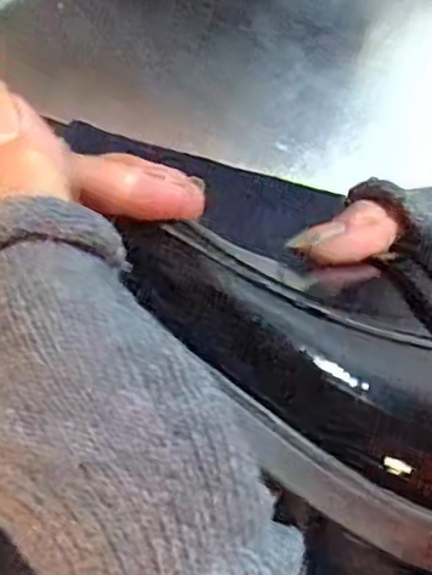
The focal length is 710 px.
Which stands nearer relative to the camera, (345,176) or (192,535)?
(192,535)

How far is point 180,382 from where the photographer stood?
6.15 inches

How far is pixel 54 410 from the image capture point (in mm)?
149

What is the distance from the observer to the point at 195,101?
49.5cm

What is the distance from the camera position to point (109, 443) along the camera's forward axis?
0.489ft

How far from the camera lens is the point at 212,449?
0.157 m

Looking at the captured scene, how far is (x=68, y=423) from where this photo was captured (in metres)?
0.148

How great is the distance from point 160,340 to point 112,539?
0.040m

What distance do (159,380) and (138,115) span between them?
36.7cm

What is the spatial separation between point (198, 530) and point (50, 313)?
0.053 m

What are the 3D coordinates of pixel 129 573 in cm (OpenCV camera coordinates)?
(-1.7, 5.5, 15.2)

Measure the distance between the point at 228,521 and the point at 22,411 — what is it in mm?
48

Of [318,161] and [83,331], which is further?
[318,161]

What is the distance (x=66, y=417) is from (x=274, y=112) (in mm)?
379

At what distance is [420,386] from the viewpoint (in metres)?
0.197

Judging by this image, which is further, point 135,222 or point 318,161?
point 318,161

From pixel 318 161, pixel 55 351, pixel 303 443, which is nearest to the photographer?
pixel 55 351

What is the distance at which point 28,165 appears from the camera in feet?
0.553

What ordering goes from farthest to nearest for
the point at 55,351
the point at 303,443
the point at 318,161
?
the point at 318,161, the point at 303,443, the point at 55,351

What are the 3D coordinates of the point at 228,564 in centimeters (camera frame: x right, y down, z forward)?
(0.3, 5.6, 15.6)

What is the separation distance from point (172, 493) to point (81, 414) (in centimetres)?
2.4

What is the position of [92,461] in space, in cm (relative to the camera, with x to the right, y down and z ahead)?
(-2.4, 3.4, 14.9)

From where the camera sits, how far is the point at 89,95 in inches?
19.59
